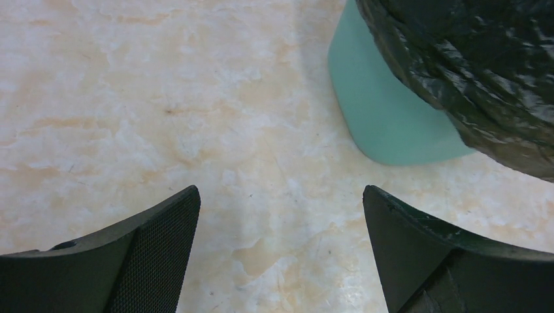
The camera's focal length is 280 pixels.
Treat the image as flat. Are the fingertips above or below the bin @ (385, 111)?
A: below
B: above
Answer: A
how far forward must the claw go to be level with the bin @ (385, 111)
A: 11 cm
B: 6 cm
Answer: A
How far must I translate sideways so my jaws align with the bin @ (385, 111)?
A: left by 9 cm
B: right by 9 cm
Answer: B
